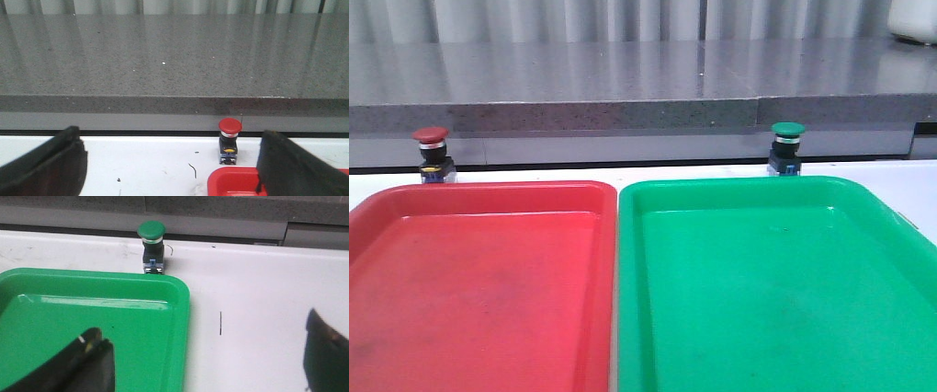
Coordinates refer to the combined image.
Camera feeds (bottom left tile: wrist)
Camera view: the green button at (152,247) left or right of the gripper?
left
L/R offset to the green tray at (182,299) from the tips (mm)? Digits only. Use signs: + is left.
+27
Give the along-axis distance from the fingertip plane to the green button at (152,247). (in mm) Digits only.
341
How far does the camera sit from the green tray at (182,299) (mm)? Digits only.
428
